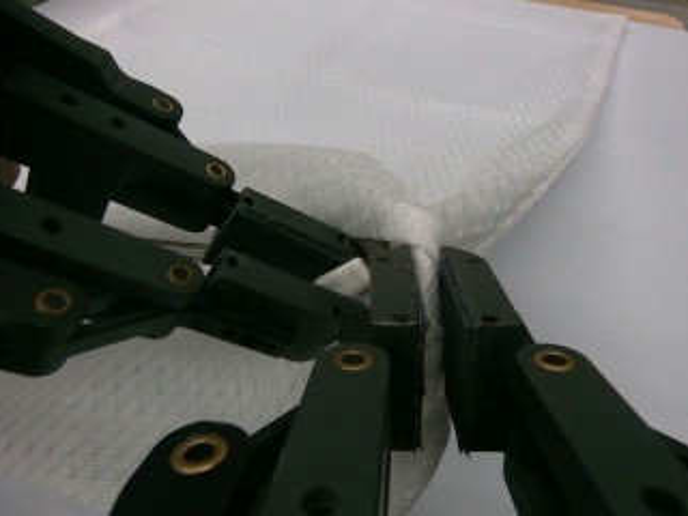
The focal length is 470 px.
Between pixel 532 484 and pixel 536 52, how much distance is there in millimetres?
350

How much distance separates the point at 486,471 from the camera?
0.147 m

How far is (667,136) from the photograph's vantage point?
0.265 metres

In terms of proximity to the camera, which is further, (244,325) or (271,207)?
(271,207)

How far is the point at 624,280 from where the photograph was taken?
0.195 meters

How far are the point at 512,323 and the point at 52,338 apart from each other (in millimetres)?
85

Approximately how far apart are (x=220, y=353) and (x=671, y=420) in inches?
6.44

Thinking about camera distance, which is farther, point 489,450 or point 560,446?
point 489,450

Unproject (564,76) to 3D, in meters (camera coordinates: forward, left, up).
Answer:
(0.313, -0.154, 0.127)

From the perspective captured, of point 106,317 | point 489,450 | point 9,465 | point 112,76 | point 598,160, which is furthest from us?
point 598,160

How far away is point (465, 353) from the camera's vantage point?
0.077 meters

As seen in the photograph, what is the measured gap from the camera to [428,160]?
0.838 feet

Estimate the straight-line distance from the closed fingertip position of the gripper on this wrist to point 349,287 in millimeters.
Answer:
18

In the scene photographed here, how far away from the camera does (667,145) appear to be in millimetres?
260

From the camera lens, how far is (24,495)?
0.151m

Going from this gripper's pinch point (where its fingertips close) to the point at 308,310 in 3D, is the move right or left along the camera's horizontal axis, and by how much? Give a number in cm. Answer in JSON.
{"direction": "left", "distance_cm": 2.6}

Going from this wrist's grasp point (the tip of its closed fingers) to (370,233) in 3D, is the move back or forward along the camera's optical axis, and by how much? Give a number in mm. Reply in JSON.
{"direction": "forward", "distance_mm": 27}

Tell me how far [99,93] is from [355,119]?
0.592 feet

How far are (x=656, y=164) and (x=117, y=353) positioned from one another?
283mm

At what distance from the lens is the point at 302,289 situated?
0.099 metres

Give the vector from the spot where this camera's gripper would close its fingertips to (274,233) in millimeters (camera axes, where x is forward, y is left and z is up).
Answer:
(7, 36, 13)

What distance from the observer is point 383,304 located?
82 mm

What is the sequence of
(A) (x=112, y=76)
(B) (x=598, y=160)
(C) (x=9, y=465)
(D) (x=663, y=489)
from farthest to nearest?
(B) (x=598, y=160) → (C) (x=9, y=465) → (A) (x=112, y=76) → (D) (x=663, y=489)

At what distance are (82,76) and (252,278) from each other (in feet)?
0.239

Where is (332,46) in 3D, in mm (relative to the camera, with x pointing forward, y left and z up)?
(352, 8, 159)

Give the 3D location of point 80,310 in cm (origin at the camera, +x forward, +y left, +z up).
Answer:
(9.6, 5.1, -1.0)

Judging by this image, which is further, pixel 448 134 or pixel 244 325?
pixel 448 134
